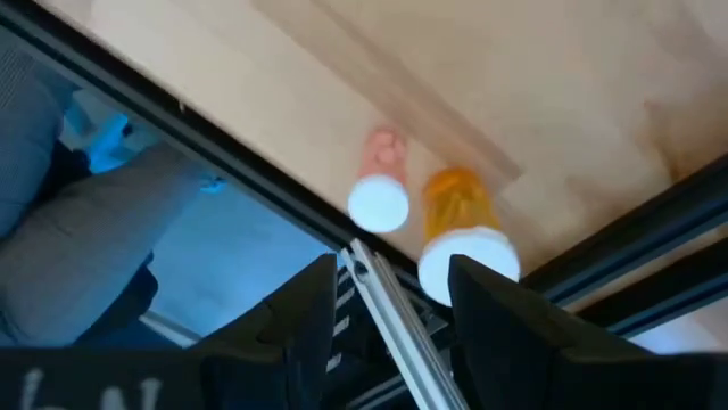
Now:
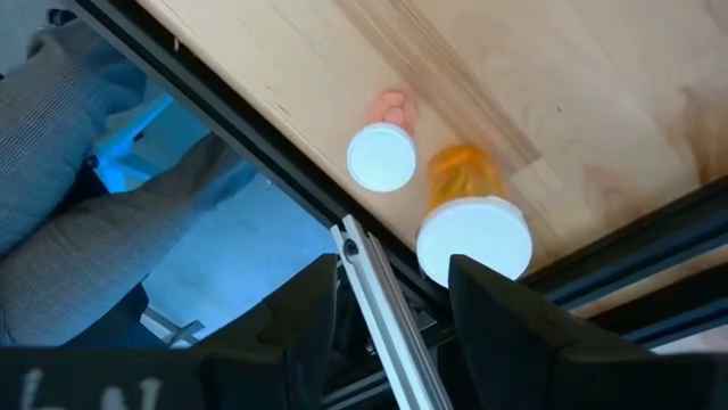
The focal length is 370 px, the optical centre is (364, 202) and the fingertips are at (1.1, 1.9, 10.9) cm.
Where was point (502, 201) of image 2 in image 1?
[487, 230]
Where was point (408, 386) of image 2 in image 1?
[424, 387]
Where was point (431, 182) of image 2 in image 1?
[426, 207]
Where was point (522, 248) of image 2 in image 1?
[510, 269]
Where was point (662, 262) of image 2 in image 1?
[647, 255]
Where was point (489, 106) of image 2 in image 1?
[471, 133]
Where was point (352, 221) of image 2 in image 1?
[358, 244]
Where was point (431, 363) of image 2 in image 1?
[443, 365]
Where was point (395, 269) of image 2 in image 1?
[401, 280]
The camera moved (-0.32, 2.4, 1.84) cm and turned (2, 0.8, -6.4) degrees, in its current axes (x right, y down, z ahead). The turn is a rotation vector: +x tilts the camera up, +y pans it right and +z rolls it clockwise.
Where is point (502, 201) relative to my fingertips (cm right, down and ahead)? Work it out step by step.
In image 1: (487, 230)
Lens distortion: small
Without the rotation = (487, 230) rotated by (-2, -0.8, 6.4) degrees = (477, 256)
Disparity in y = 256 − 201 = 55 px
Pixels from centre = 256 − 202 = 54 px
Depth = (focal length × move down − pixels from centre × move ahead) ÷ disparity = (370 × 2.4 − 54 × 1.84) ÷ 55 = (888 − 99.36) ÷ 55 = 788.64 ÷ 55 = 14.3 cm
Right of the camera = (x − centre x) × depth ÷ focal length = (502 − 364) × 14.3 ÷ 370 = 5.3 cm
Down from the camera = (y − centre y) × depth ÷ focal length = (201 − 202) × 14.3 ÷ 370 = 0.0 cm
From the fingertips = (right, down, depth) − fingertips = (5.3, 0.0, 14.3) − (1.1, 1.9, 10.9) = (4.2, -1.9, 3.4) cm
Is that point where the fingertips would close? no
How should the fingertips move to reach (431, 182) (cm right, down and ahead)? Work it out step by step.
In image 1: (426, 207)
Lens distortion: small
Without the rotation = (426, 207) rotated by (-2, -0.8, 6.4) degrees = (419, 226)
Disparity in y = 226 − 182 = 44 px
Pixels from centre = 226 − 202 = 24 px
Depth = (focal length × move down − pixels from centre × move ahead) ÷ disparity = (370 × 2.4 − 24 × 1.84) ÷ 44 = (888 − 44.16) ÷ 44 = 843.84 ÷ 44 = 19.2 cm
Right of the camera = (x − centre x) × depth ÷ focal length = (431 − 364) × 19.2 ÷ 370 = 3.5 cm
Down from the camera = (y − centre y) × depth ÷ focal length = (182 − 202) × 19.2 ÷ 370 = -1.0 cm
From the fingertips = (right, down, depth) − fingertips = (3.5, -1.0, 19.2) − (1.1, 1.9, 10.9) = (2.4, -2.9, 8.3) cm
Is that point where the fingertips would close? no
